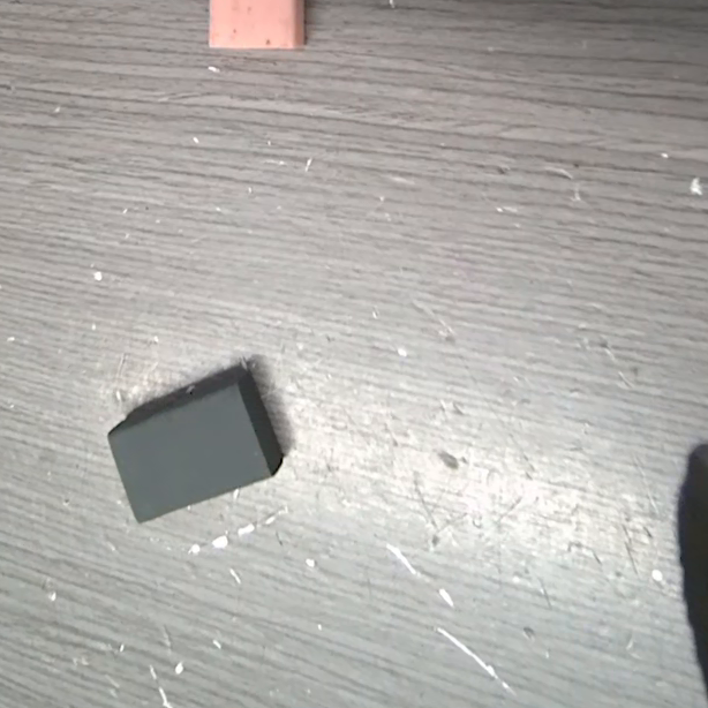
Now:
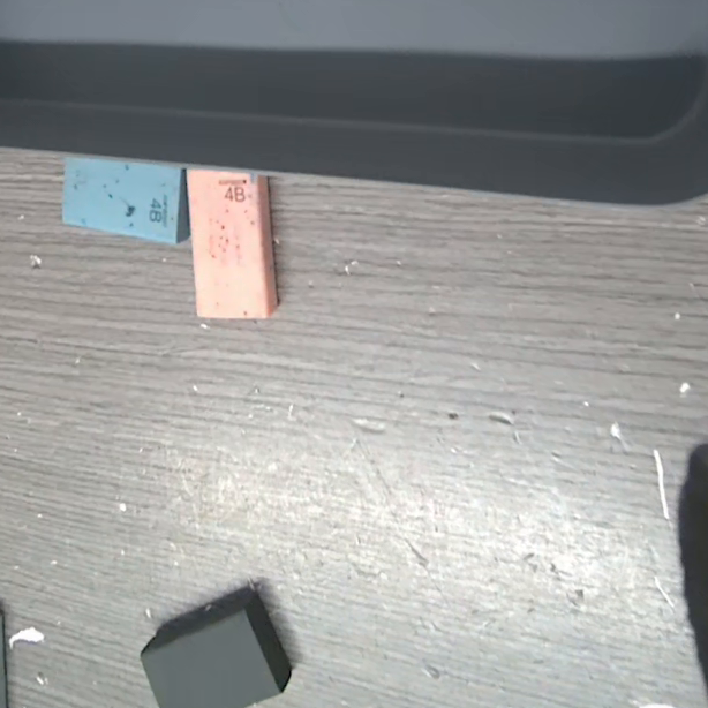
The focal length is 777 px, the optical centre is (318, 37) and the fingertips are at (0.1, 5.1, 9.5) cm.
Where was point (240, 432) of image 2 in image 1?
[245, 191]
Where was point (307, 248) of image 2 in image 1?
out of view
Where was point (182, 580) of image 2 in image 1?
[162, 358]
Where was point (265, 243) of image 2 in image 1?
out of view
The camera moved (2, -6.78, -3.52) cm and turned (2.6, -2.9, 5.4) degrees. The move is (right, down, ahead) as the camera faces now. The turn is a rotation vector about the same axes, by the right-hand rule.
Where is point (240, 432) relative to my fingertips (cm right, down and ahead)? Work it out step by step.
Match in image 1: (245, 191)
Lens distortion: small, but non-square pixels can throw off triangulation
Estimated depth: about 24.8 cm
Right of the camera: about -2.5 cm
Down from the camera: about 11.8 cm
From the fingertips = (right, down, depth) - fingertips = (-2.5, 11.8, 24.8) - (0.1, 5.1, 9.5) = (-2.6, 6.7, 15.3) cm
Between the fingers? no
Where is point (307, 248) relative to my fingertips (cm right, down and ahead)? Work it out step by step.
Match in image 1: out of view, so can't triangulate
Estimated depth: about 24.1 cm
Right of the camera: about -0.3 cm
Down from the camera: about 6.1 cm
From the fingertips = (right, down, depth) - fingertips = (-0.3, 6.1, 24.1) - (0.1, 5.1, 9.5) = (-0.4, 1.0, 14.6) cm
Between the fingers? no
